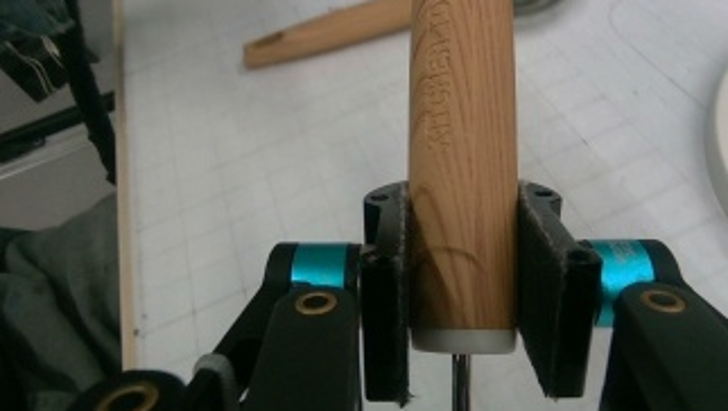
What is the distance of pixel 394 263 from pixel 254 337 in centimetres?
2.2

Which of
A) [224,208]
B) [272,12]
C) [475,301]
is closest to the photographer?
[475,301]

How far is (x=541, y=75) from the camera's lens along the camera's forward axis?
0.809 ft

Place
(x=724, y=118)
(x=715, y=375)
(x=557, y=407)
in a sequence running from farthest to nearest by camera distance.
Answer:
1. (x=724, y=118)
2. (x=557, y=407)
3. (x=715, y=375)

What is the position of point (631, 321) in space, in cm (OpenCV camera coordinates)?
(3.5, 1.5, 6.2)

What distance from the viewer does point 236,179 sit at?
0.26 metres

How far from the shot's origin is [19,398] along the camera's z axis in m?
0.30

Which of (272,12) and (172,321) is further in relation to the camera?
(272,12)

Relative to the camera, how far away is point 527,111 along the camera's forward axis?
0.772ft

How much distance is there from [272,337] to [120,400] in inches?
0.68

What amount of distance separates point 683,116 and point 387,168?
0.14m

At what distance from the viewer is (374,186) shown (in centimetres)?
23.4

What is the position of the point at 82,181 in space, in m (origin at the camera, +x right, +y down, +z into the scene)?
(-0.704, -0.060, 1.297)

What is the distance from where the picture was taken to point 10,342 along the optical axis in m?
0.32

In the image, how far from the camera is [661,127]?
0.21 m

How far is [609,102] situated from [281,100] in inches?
6.91

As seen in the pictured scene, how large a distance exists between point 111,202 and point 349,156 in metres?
0.21

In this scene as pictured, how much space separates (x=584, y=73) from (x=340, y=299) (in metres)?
0.22

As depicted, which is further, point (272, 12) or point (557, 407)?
point (272, 12)

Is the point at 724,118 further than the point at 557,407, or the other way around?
the point at 724,118

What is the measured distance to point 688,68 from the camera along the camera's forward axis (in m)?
0.23

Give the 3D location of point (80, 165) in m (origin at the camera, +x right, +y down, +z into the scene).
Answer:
(-0.729, -0.102, 1.333)

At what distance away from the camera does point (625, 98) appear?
0.23 m
